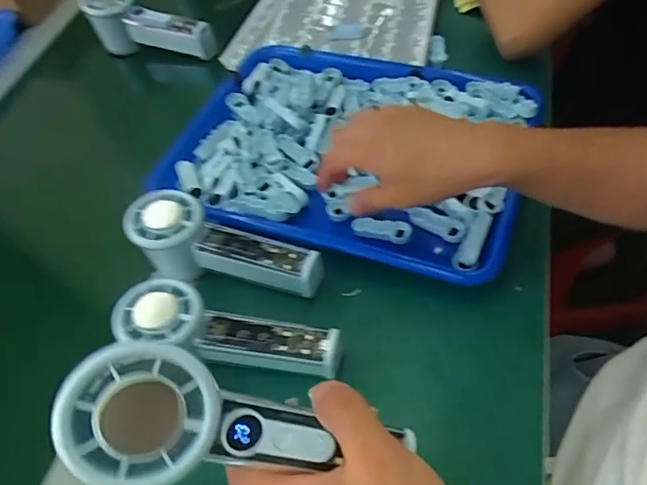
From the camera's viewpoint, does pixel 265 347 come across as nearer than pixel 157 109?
Yes

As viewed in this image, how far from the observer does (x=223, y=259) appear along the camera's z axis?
1.351 ft

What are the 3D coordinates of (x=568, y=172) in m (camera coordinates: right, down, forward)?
(0.169, -0.047, 0.321)

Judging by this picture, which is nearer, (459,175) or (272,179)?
(459,175)

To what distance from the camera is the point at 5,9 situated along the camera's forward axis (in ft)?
2.200

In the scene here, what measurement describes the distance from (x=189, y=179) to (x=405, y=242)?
0.216 meters

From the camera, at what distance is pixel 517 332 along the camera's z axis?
378 millimetres

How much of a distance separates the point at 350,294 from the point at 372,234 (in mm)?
57

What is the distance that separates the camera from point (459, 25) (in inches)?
24.40

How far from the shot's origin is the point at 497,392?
14.65 inches

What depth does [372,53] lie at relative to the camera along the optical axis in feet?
1.959

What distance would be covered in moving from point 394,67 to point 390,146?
0.235 meters

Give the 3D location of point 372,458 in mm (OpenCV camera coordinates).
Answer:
(21, 92, 199)

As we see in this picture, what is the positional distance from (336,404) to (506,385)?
8.35 inches

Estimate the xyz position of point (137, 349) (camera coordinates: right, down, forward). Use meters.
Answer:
(-0.073, 0.044, 0.206)

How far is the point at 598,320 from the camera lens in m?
0.970

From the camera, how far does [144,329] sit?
0.351 metres

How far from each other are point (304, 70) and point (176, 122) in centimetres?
28.5

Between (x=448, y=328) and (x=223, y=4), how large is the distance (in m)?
0.658

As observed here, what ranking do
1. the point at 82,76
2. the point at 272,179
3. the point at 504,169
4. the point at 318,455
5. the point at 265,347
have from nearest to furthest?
the point at 318,455 < the point at 504,169 < the point at 265,347 < the point at 272,179 < the point at 82,76

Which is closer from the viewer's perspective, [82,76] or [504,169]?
[504,169]

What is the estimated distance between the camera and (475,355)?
38.0 cm

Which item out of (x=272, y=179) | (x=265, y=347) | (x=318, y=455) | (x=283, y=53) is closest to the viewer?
(x=318, y=455)
